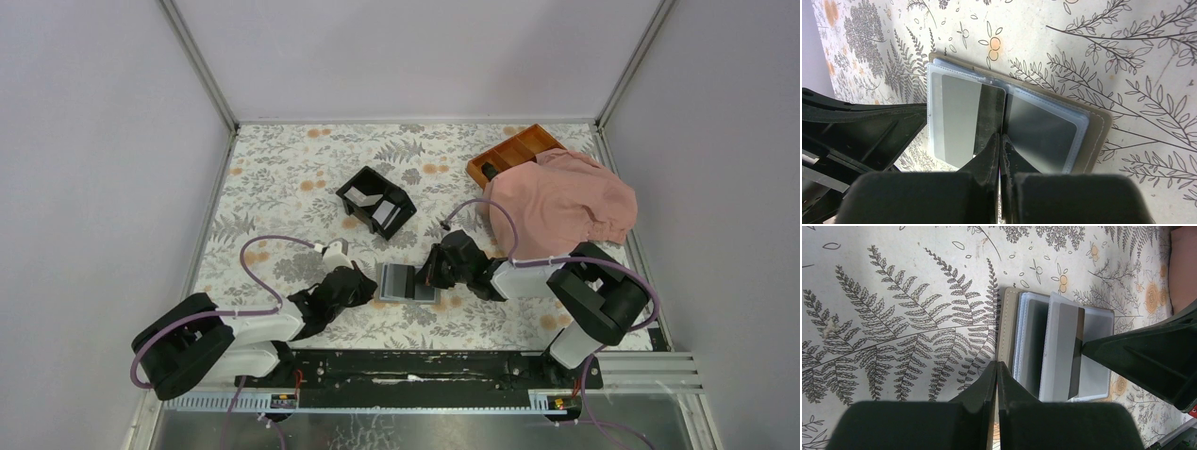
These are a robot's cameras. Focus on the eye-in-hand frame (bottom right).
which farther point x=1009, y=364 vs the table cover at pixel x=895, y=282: point x=1009, y=364
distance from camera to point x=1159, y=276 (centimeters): 30.4
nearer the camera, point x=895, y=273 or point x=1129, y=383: point x=895, y=273
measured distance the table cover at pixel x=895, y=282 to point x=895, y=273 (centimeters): 0.5
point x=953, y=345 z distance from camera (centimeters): 13.4
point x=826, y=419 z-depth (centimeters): 10.0
